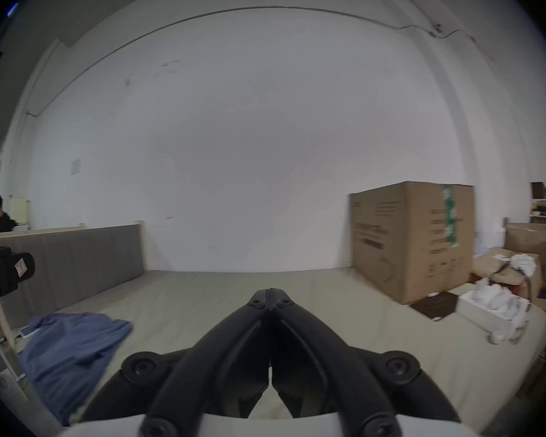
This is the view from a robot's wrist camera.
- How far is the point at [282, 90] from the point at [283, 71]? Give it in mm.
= 209
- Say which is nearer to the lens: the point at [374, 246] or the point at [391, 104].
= point at [374, 246]
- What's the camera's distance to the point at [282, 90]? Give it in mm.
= 1159
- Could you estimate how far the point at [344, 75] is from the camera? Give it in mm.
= 1147
